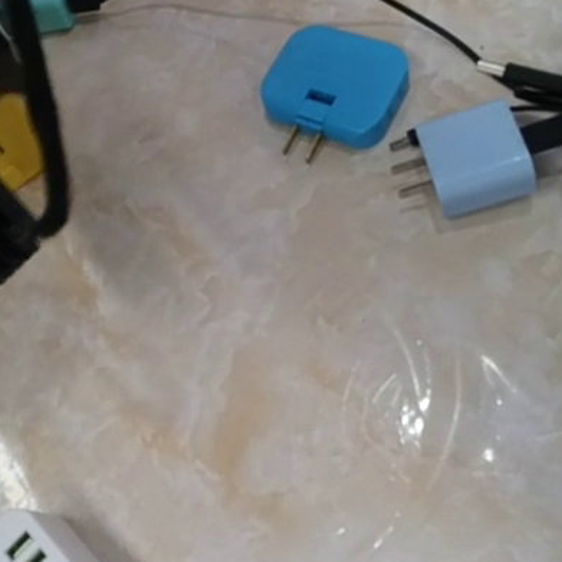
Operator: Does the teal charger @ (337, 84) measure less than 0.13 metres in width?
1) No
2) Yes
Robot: 2
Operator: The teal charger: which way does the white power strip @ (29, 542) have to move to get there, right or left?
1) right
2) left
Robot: 1
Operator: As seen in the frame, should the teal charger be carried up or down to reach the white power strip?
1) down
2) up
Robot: 1
